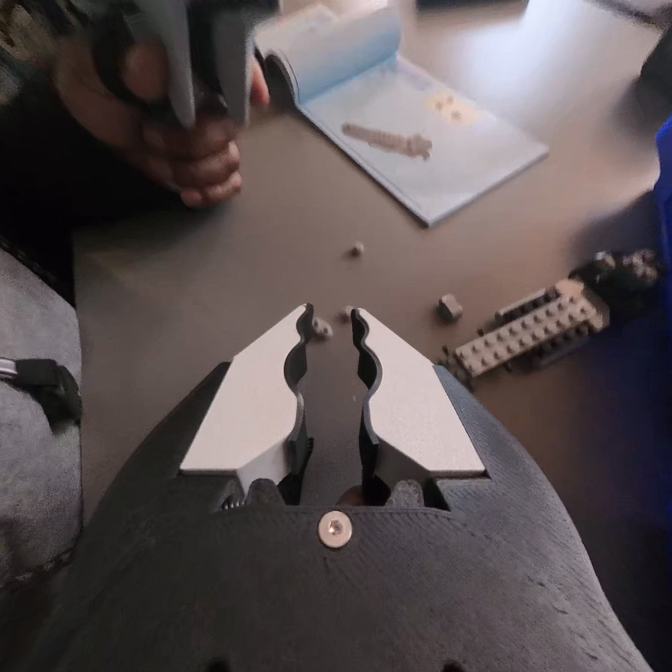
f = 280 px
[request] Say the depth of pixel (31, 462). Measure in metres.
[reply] That's 0.132 metres.
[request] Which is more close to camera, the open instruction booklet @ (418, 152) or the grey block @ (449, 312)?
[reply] That's the grey block.
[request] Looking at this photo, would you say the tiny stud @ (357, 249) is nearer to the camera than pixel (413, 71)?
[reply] yep
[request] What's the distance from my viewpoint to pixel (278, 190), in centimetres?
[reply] I'd estimate 24.0 centimetres.
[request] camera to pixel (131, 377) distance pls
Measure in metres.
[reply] Looks like 0.184 metres.
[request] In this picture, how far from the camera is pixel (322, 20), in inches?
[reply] 13.7 inches from the camera.
